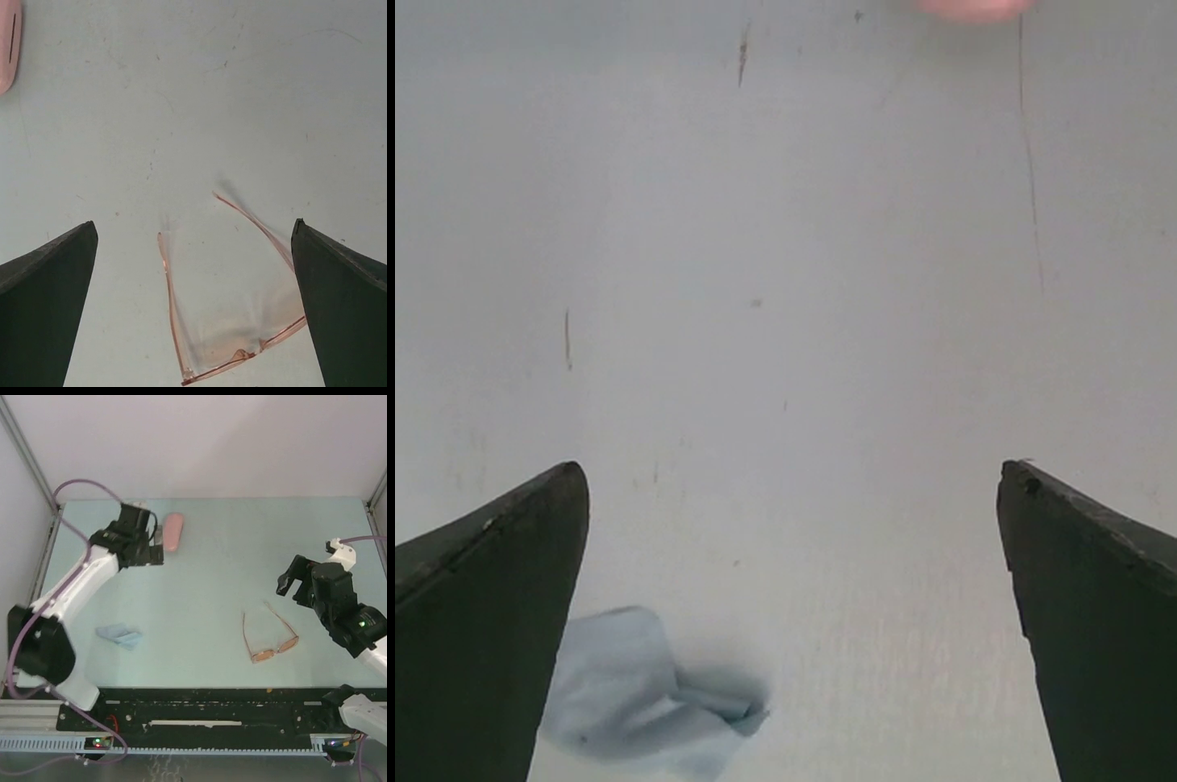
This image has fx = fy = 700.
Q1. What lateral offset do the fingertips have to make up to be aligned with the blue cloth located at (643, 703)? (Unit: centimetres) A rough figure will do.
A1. Something like 7 cm to the left.

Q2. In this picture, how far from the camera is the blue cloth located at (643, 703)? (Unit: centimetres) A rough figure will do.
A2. Its depth is about 33 cm.

